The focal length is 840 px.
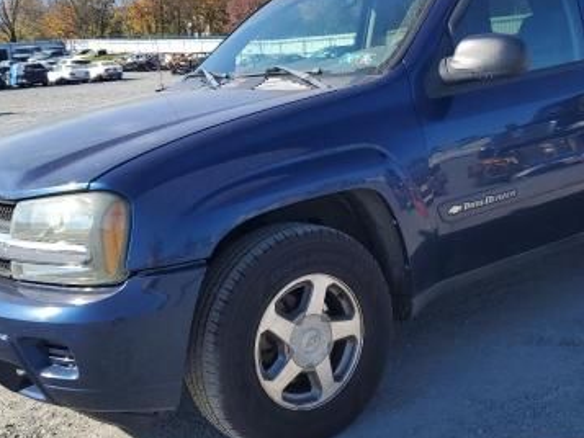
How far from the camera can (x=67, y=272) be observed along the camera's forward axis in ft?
9.32

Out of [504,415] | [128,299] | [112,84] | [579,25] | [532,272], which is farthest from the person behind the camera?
[112,84]

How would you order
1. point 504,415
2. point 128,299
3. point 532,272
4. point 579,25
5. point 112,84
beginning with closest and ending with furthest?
point 128,299 → point 504,415 → point 579,25 → point 532,272 → point 112,84

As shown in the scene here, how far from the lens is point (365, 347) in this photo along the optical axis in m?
3.31

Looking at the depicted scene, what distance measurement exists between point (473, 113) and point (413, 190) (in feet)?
1.57

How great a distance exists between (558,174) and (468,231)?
615mm

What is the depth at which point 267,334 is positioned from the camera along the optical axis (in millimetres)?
3091

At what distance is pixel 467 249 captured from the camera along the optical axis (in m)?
3.62

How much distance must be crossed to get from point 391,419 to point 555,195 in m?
1.32

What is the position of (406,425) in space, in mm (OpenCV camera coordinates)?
(459, 827, 3357)

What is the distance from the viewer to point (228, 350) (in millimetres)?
2926

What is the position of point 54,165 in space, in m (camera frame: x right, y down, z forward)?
(-0.84, -0.19, 3.06)

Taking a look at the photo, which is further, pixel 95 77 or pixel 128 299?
pixel 95 77

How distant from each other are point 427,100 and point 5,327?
6.00ft

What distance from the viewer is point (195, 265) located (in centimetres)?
286

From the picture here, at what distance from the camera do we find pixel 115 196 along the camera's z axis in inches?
110

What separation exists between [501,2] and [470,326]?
1.65m

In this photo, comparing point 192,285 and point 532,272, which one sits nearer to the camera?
point 192,285

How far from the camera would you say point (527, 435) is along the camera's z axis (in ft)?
10.5

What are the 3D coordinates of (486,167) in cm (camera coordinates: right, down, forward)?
(84, -22, 359)

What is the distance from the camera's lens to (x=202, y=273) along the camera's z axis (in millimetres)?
2880

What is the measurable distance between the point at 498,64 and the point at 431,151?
0.44 metres

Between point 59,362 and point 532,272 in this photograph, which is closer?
point 59,362
